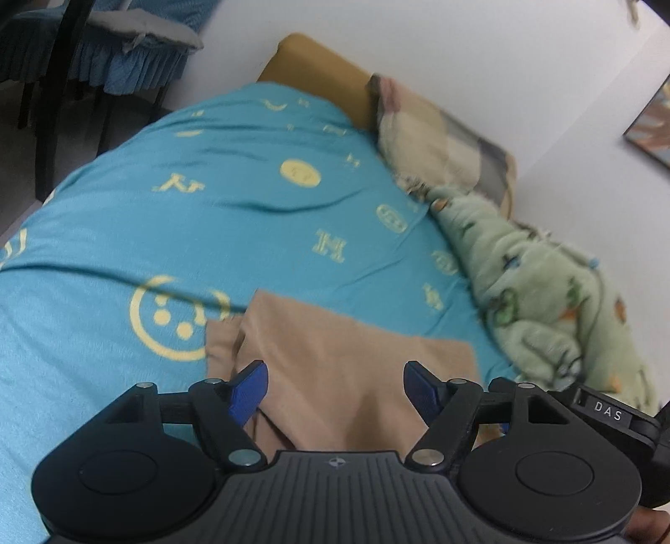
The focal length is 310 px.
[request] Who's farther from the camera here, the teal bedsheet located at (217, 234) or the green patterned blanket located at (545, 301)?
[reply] The green patterned blanket is further.
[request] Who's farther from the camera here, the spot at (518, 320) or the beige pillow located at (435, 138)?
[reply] The beige pillow located at (435, 138) is further.
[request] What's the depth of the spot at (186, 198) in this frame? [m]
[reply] I'd say 0.272 metres.
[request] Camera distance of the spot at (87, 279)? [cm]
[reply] It's about 16.8 centimetres away.
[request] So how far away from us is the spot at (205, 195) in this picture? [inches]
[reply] 11.4 inches.
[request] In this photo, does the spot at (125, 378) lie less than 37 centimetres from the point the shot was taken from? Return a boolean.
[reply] true
